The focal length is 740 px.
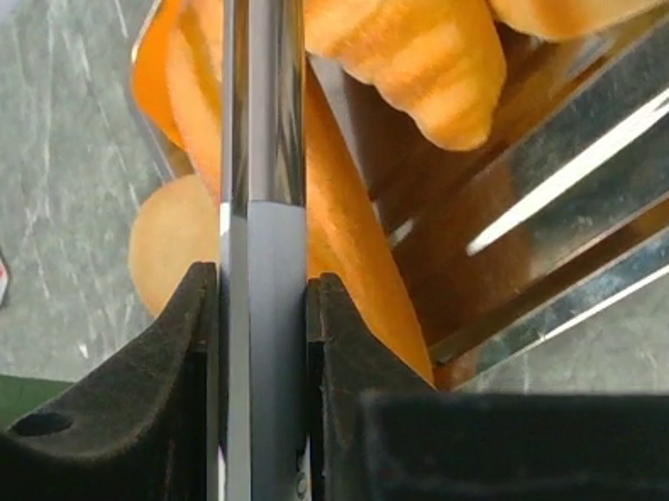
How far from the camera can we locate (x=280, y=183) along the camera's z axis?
0.412ft

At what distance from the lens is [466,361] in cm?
29.6

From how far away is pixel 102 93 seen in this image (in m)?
0.471

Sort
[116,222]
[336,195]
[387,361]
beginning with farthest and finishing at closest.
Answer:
[116,222], [336,195], [387,361]

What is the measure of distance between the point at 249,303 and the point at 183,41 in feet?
0.594

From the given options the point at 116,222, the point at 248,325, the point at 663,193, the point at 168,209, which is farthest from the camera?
the point at 116,222

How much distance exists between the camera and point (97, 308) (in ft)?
1.775

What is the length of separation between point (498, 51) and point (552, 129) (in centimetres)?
3.5

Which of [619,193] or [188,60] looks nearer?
[619,193]

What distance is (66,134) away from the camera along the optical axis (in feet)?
1.709

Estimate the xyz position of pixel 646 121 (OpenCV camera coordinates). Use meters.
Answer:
(0.096, -0.040, 0.228)

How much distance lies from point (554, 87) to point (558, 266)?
62mm

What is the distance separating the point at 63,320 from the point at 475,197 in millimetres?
420

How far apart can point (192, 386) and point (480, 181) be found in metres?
0.204

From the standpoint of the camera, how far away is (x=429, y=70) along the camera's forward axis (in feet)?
0.756

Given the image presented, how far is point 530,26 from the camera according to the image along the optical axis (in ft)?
0.715

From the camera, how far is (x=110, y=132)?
474 mm

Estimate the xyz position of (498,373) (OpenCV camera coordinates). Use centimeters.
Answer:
(6.4, 4.7, 29.3)

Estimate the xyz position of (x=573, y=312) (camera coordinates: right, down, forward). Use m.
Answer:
(0.081, 0.021, 0.257)

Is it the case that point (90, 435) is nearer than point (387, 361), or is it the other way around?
point (90, 435)

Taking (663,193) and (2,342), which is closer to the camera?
(663,193)

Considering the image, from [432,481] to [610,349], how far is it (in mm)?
242

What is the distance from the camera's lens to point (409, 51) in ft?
0.744
